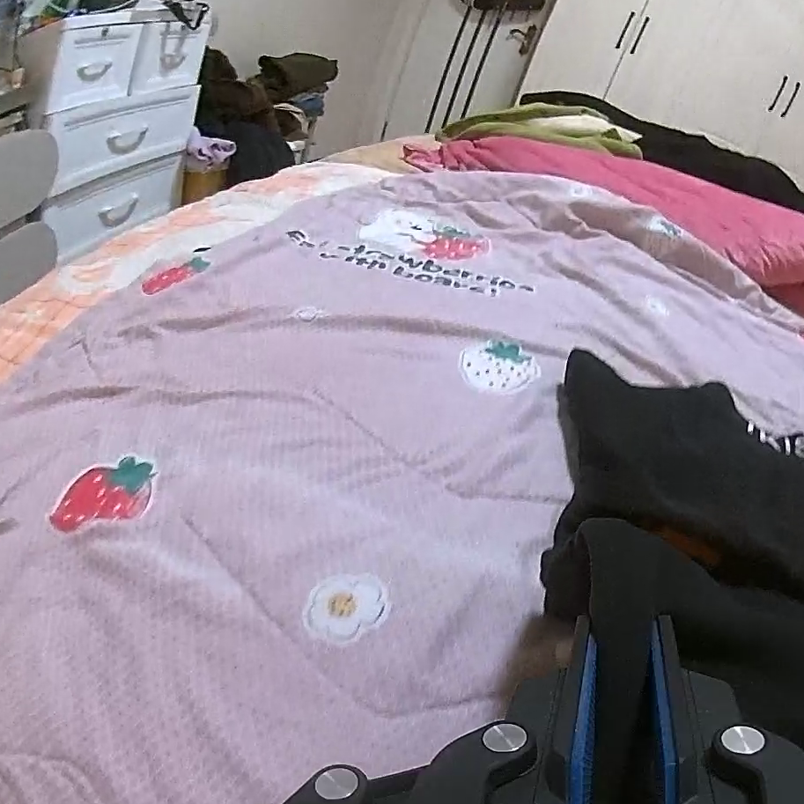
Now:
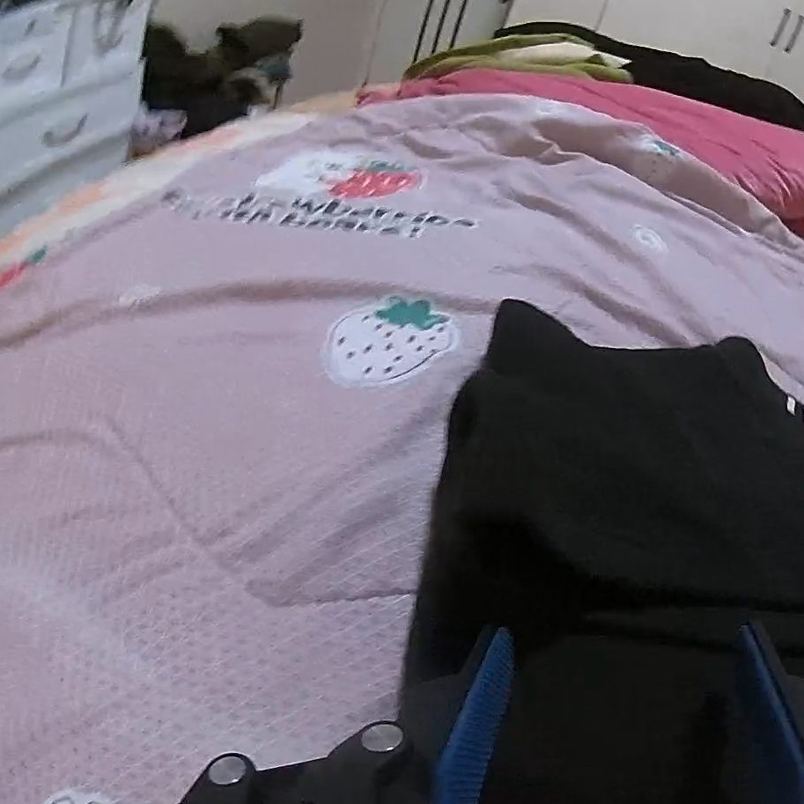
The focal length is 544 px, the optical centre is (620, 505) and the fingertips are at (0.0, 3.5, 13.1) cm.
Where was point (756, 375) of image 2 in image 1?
[728, 408]
